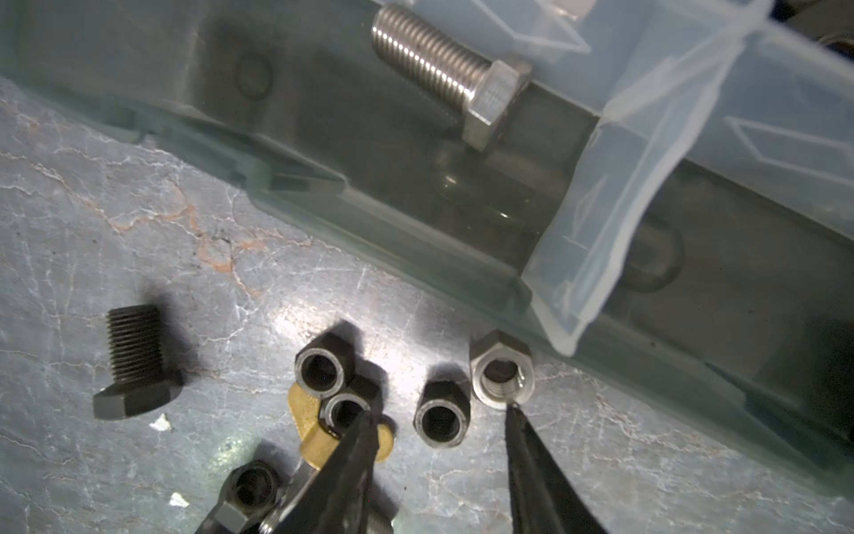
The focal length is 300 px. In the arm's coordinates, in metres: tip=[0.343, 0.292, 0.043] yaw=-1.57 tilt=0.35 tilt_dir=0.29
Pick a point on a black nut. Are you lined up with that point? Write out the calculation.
Black nut: at (441, 418)
Spot straight below the gripper: (450, 388)
Gap right in the picture ≈ -0.004 m
Gap up in the picture ≈ -0.014 m
Picture right, in the arm's axes = (cos(yaw), sin(yaw)) = (cos(-1.57), sin(-1.57)) = (0.001, -1.000)
Picture up, in the arm's axes = (-sin(yaw), cos(yaw)) = (1.000, 0.001)
Move = gap right * picture right + gap up * picture up = -0.004 * (0.001, -1.000) + (-0.014) * (1.000, 0.001) = (-0.014, 0.004) m
Goal = tip + move = (0.343, 0.292) + (-0.014, 0.004) = (0.329, 0.296) m
Distance to move = sqrt((-0.014)^2 + 0.004^2) = 0.015 m
Lined up (within 0.02 m)? 0.015 < 0.02, so yes
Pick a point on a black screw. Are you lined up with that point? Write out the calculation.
Black screw: at (134, 365)
Spot straight below the gripper: (450, 388)
Gap right in the picture ≈ -0.130 m
Gap up in the picture ≈ 0.006 m
Picture right, in the arm's axes = (cos(yaw), sin(yaw)) = (cos(-1.57), sin(-1.57)) = (0.001, -1.000)
Picture up, in the arm's axes = (-sin(yaw), cos(yaw)) = (1.000, 0.001)
Move = gap right * picture right + gap up * picture up = -0.130 * (0.001, -1.000) + 0.006 * (1.000, 0.001) = (0.006, 0.130) m
Goal = tip + move = (0.343, 0.292) + (0.006, 0.130) = (0.349, 0.422) m
Distance to move = sqrt(0.006^2 + 0.130^2) = 0.130 m
Lined up (within 0.02 m)? 0.130 >= 0.02, so no
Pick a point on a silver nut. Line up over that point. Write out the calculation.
Silver nut: at (500, 377)
Spot straight below the gripper: (450, 388)
Gap right in the picture ≈ 0.020 m
Gap up in the picture ≈ 0.002 m
Picture right, in the arm's axes = (cos(yaw), sin(yaw)) = (cos(-1.57), sin(-1.57)) = (0.001, -1.000)
Picture up, in the arm's axes = (-sin(yaw), cos(yaw)) = (1.000, 0.001)
Move = gap right * picture right + gap up * picture up = 0.020 * (0.001, -1.000) + 0.002 * (1.000, 0.001) = (0.002, -0.020) m
Goal = tip + move = (0.343, 0.292) + (0.002, -0.020) = (0.345, 0.272) m
Distance to move = sqrt(0.002^2 + (-0.020)^2) = 0.02010 m
Lined up before moving (within 0.02 m)? 0.02010 >= 0.02, so no
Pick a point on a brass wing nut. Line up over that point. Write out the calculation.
Brass wing nut: at (319, 444)
Spot straight below the gripper: (450, 388)
Gap right in the picture ≈ -0.053 m
Gap up in the picture ≈ -0.021 m
Picture right, in the arm's axes = (cos(yaw), sin(yaw)) = (cos(-1.57), sin(-1.57)) = (0.001, -1.000)
Picture up, in the arm's axes = (-sin(yaw), cos(yaw)) = (1.000, 0.001)
Move = gap right * picture right + gap up * picture up = -0.053 * (0.001, -1.000) + (-0.021) * (1.000, 0.001) = (-0.021, 0.053) m
Goal = tip + move = (0.343, 0.292) + (-0.021, 0.053) = (0.322, 0.345) m
Distance to move = sqrt((-0.021)^2 + 0.053^2) = 0.057 m
Lined up before moving (within 0.02 m)? 0.057 >= 0.02, so no
